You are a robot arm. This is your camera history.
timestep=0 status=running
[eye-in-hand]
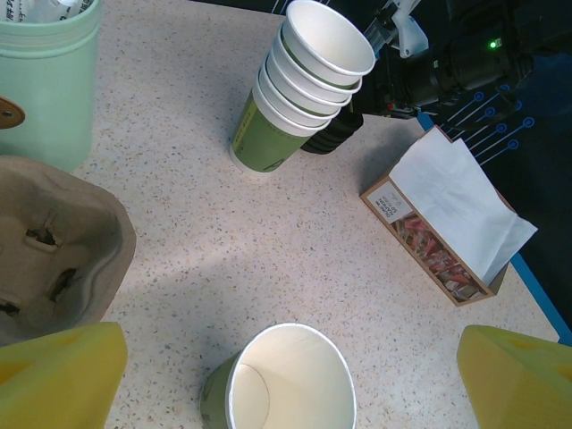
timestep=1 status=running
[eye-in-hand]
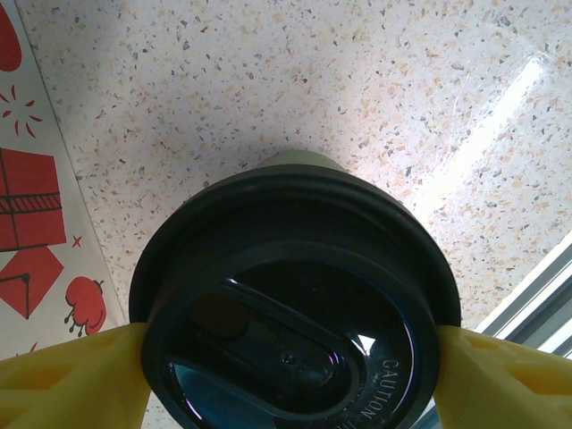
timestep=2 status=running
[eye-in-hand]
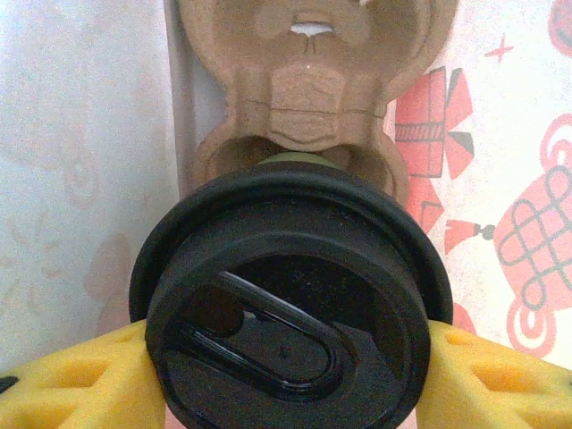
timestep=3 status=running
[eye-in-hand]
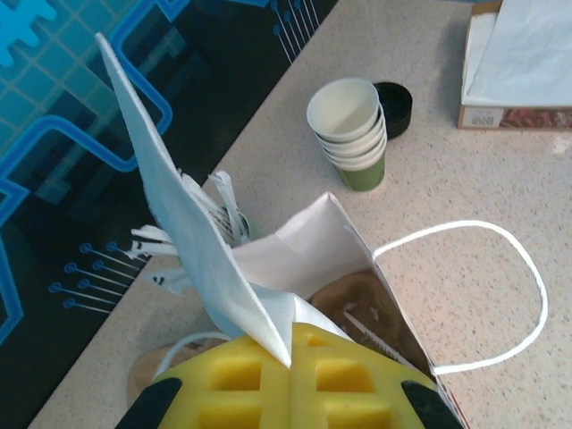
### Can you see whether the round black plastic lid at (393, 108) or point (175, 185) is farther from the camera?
The round black plastic lid at (393, 108)

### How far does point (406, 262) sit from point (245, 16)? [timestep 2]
111 millimeters

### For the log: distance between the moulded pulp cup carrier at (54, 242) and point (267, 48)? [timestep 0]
446 millimeters

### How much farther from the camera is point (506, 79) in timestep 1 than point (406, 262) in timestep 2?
81 millimeters

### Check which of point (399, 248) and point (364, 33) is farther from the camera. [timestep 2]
Point (364, 33)

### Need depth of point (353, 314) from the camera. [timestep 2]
77 millimeters

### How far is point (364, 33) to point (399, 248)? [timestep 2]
100 millimeters

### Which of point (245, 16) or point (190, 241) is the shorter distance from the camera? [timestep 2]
Point (190, 241)

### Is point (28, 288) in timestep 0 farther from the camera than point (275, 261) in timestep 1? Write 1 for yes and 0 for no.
1

